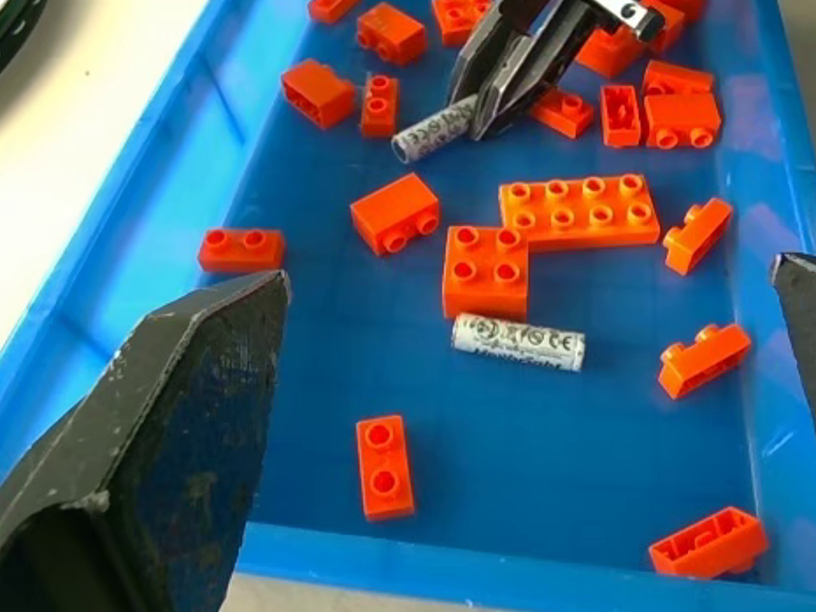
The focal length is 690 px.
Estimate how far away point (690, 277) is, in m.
0.255
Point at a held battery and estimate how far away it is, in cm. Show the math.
Position in the image: (432, 137)
Edges: (396, 153), (470, 112)
Size in the image = √((470 − 396)² + (153 − 112)²) = 85 px
Real size ≈ 3.7 cm
Depth = focal length × real size / size in the image = 690 × 3.7 / 85 = 30.0 cm
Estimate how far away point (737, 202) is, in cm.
25.8
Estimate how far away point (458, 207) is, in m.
0.278
